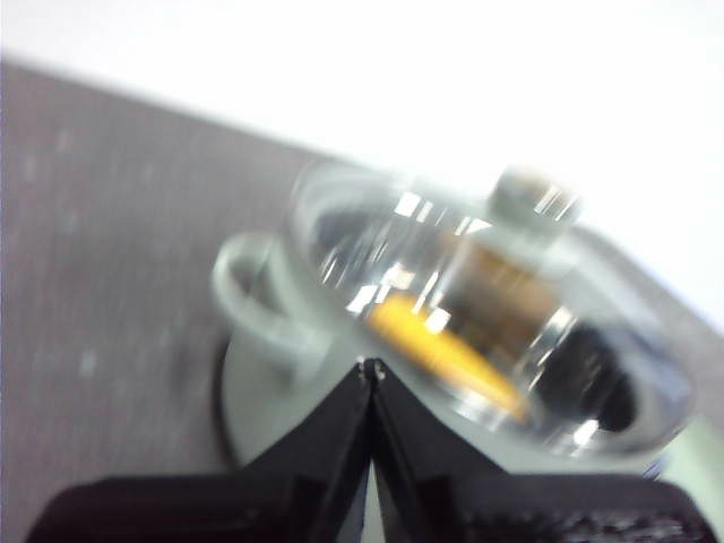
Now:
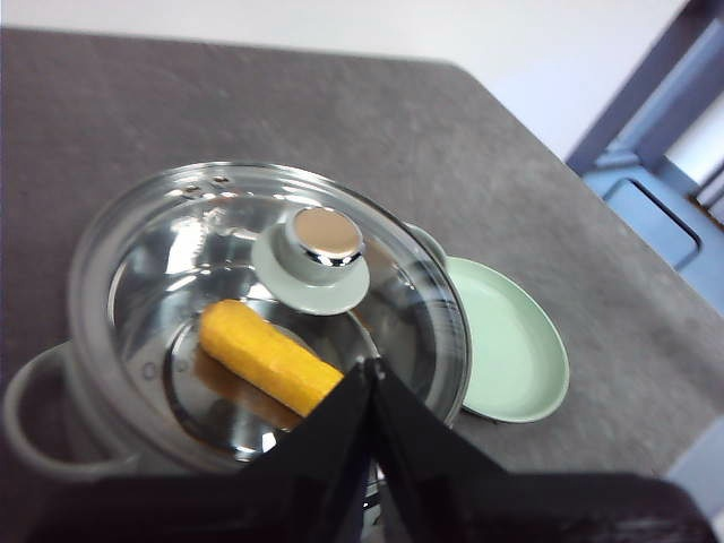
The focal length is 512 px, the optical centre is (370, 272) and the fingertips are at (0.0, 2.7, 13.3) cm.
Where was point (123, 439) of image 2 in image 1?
[312, 302]
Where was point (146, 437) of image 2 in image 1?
[335, 305]
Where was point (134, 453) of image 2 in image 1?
[318, 324]
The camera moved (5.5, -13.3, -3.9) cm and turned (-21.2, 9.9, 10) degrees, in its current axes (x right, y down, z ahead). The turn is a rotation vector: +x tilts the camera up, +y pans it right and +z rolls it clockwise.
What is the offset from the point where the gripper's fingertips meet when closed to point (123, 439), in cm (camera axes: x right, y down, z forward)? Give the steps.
Same point in image 1: (312, 302)
Lens distortion: small
Corrected for the turn = (312, 302) rotated by (21.2, -9.9, -10) degrees = (203, 124)
Shift in y = 124 − 439 = -315 px
Pixels from centre = 124 − 272 = -148 px
Depth = (focal length × move down − pixels from centre × move ahead) / shift = (512 × (-13.3) − (-148) × (-3.9)) / (-315) = (-6809.6 − 577.2) / (-315) = -7386.8 / (-315) = 23.5 cm
Right of the camera ≈ -11.2 cm
Down from the camera ≈ 7.6 cm
Offset = (right, down, depth) − fingertips = (-11.2, 7.6, 23.5) − (0.0, 2.7, 13.3) = (-11.2, 4.9, 10.2) cm
Would the fingertips close on that exact spot? no
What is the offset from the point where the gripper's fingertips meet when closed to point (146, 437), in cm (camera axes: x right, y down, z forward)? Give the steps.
Same point in image 1: (335, 305)
Lens distortion: small
Corrected for the turn = (335, 305) rotated by (21.2, -9.9, -10) degrees = (229, 124)
Shift in y = 124 − 437 = -313 px
Pixels from centre = 124 − 272 = -148 px
Depth = (focal length × move down − pixels from centre × move ahead) / shift = (512 × (-13.3) − (-148) × (-3.9)) / (-313) = (-6809.6 − 577.2) / (-313) = -7386.8 / (-313) = 23.6 cm
Right of the camera ≈ -10.2 cm
Down from the camera ≈ 7.5 cm
Offset = (right, down, depth) − fingertips = (-10.2, 7.5, 23.6) − (0.0, 2.7, 13.3) = (-10.2, 4.8, 10.3) cm
Would the fingertips close on that exact spot? no
